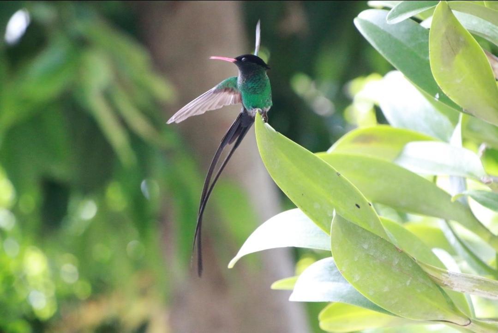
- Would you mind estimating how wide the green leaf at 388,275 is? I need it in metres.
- Approx. 0.043 metres
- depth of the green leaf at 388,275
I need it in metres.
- Approx. 0.609 metres
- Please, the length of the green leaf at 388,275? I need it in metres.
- Approx. 0.118 metres
